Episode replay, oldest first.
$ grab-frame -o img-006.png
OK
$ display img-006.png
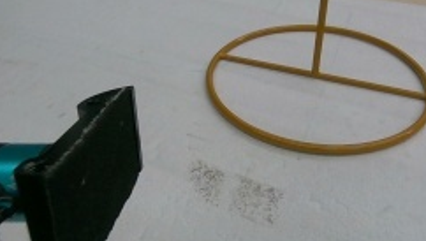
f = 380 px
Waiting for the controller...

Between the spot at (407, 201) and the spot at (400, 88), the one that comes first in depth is the spot at (407, 201).
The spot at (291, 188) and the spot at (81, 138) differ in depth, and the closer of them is the spot at (81, 138).
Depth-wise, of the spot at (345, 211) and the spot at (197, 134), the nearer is the spot at (345, 211).
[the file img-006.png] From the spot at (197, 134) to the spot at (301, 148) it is 0.061 m.
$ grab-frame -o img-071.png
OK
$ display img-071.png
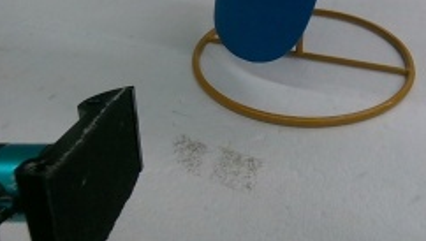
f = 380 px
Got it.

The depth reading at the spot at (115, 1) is 0.383 m.
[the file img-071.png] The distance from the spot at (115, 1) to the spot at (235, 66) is 0.176 m.
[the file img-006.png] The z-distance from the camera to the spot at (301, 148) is 0.212 m.
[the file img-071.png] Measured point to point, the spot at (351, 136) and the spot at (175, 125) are 0.101 m apart.
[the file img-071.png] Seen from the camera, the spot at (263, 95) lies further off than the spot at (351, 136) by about 0.036 m.
